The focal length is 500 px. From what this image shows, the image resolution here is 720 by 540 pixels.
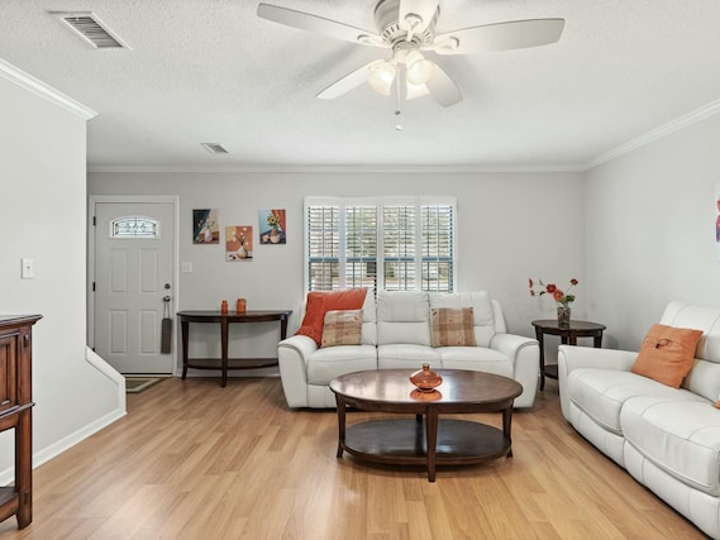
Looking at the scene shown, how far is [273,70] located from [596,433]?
3036mm

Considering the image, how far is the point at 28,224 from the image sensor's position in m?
3.13

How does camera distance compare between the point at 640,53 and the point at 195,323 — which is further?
the point at 195,323

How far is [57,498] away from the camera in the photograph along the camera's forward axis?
8.74ft

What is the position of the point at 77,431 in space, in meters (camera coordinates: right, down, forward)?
(-2.00, 1.15, 3.56)

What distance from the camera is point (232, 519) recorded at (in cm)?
244

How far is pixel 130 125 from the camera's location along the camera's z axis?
13.5 feet

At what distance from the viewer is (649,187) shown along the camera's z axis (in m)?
4.35

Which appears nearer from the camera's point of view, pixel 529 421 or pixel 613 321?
pixel 529 421

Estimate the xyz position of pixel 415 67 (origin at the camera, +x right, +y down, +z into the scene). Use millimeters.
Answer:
(259, -938, 2308)

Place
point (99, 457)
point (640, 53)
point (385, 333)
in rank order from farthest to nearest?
1. point (385, 333)
2. point (99, 457)
3. point (640, 53)

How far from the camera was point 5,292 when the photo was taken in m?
2.94

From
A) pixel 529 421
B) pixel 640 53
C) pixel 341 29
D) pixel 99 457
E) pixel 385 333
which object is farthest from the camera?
pixel 385 333

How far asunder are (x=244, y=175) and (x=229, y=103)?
7.36 feet

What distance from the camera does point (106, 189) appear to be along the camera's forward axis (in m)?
5.74

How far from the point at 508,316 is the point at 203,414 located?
3.41m

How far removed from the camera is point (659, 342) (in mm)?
3374

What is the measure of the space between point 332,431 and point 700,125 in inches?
142

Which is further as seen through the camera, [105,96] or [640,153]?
[640,153]

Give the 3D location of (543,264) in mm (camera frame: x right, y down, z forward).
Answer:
(2101, -58, 5683)

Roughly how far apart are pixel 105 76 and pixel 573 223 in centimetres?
483

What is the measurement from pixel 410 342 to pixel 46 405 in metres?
3.03

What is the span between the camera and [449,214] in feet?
18.6
